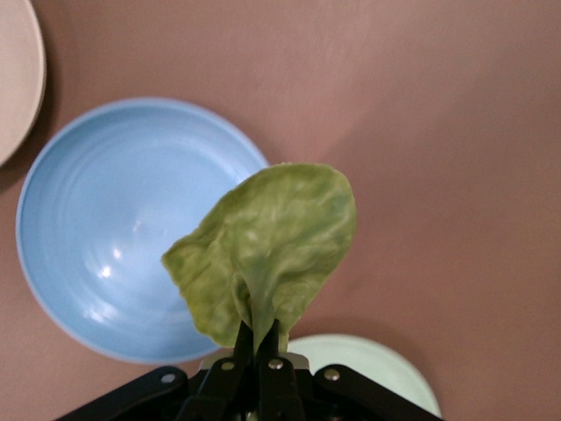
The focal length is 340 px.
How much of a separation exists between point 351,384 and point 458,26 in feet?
0.95

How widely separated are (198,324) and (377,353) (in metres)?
0.18

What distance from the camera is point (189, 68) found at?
0.27 meters

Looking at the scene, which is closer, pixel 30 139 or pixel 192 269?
pixel 192 269

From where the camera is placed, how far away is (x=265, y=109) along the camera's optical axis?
0.27 m

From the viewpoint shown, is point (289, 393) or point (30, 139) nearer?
point (289, 393)

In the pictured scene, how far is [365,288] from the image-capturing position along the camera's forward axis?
294 mm

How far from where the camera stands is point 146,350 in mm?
266

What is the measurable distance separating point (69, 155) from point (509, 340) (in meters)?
0.40

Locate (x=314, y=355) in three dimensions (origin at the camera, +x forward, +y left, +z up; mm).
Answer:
(279, -26, -119)

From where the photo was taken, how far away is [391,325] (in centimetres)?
29.9

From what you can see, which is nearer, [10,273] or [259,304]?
[259,304]

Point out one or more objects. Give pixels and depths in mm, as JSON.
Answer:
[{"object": "lettuce", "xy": [268, 253], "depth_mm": 148}]

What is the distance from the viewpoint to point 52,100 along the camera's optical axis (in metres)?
0.26

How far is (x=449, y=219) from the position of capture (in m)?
0.29

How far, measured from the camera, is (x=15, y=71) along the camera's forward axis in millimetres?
245

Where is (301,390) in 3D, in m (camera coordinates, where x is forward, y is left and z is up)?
(0.109, -0.006, -0.058)

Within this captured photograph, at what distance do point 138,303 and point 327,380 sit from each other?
0.22m
